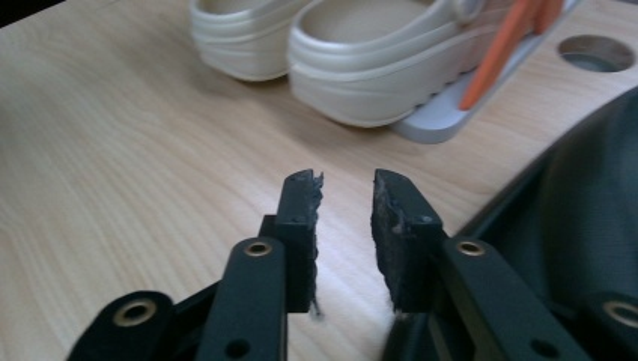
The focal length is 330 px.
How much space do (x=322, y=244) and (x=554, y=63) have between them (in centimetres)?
22.3

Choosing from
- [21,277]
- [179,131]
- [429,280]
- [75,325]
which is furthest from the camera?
[179,131]

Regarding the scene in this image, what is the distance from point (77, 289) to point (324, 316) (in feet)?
0.452

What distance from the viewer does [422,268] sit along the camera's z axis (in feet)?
0.256

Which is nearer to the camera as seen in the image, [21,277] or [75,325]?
[75,325]

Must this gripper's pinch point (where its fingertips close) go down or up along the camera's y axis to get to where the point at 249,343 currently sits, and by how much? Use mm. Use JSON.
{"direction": "down", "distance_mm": 18}

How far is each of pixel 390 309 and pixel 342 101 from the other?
0.368ft

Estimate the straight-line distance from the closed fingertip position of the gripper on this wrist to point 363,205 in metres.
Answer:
0.079

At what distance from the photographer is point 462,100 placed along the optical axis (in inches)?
8.12

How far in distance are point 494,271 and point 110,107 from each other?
310 millimetres

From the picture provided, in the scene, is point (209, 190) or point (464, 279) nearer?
point (464, 279)

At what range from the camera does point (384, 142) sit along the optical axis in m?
0.217

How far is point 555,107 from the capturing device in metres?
0.217

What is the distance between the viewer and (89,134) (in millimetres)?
259

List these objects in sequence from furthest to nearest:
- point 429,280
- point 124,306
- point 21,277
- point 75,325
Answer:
point 21,277, point 75,325, point 429,280, point 124,306

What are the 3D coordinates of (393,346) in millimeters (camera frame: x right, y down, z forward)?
(31, 69, 134)

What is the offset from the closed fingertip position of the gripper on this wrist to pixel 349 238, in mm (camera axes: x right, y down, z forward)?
(8, 25, 65)

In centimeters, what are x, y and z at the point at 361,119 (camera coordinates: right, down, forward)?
(2.6, -3.6, 19.4)

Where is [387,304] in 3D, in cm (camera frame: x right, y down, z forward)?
(3.3, 5.9, 15.4)

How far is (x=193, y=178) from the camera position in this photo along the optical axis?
8.56 inches

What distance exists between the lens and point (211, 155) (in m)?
0.228

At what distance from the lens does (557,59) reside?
246mm

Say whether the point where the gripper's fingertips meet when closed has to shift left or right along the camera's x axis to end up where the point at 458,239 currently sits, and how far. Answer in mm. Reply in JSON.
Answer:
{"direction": "right", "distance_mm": 23}

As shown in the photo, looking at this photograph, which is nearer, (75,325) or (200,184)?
(75,325)

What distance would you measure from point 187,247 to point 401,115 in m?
0.149

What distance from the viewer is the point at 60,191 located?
0.736ft

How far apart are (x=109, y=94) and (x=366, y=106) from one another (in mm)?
239
